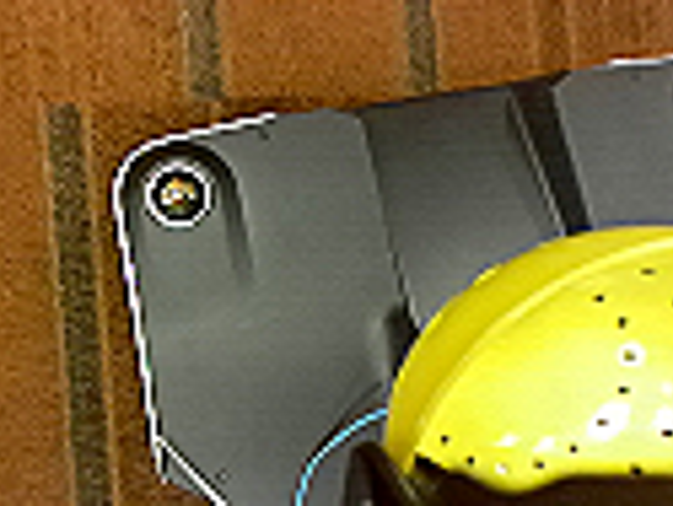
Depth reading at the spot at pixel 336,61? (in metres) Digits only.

0.714

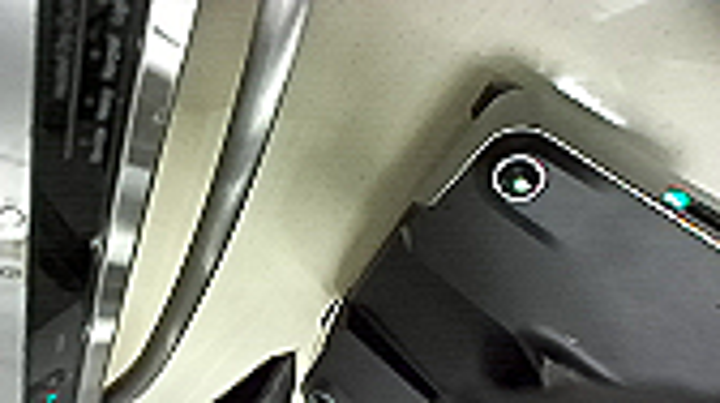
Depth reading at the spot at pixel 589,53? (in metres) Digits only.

0.588

